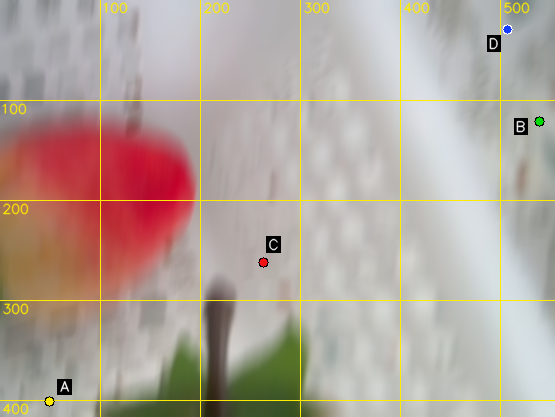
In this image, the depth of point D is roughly 26.9 cm.
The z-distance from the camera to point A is 16.3 cm.
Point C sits 17.6 cm from the camera.
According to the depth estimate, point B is 26.4 cm from the camera.
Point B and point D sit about 4.9 cm from each other.
